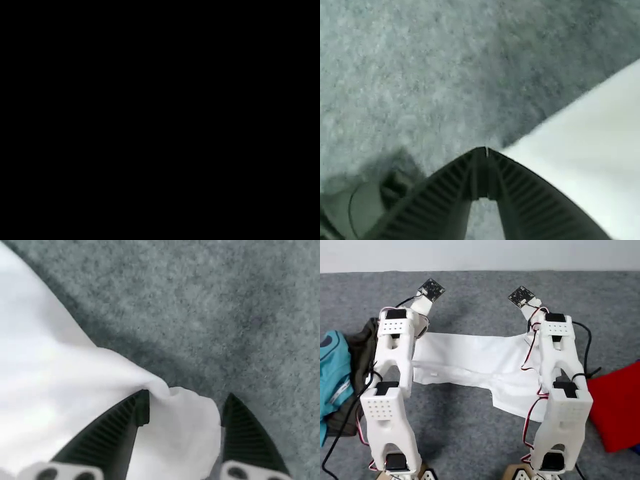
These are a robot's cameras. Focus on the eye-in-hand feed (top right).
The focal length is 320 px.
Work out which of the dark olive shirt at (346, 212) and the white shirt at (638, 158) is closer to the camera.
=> The white shirt
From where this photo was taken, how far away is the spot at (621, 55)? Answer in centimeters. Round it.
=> Approximately 14 centimeters
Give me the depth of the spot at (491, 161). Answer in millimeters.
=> Approximately 124 millimeters
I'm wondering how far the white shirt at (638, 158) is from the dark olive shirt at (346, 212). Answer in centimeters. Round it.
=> Approximately 15 centimeters
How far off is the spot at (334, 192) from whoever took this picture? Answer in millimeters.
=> Approximately 209 millimeters
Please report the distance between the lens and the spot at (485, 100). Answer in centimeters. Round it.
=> Approximately 17 centimeters
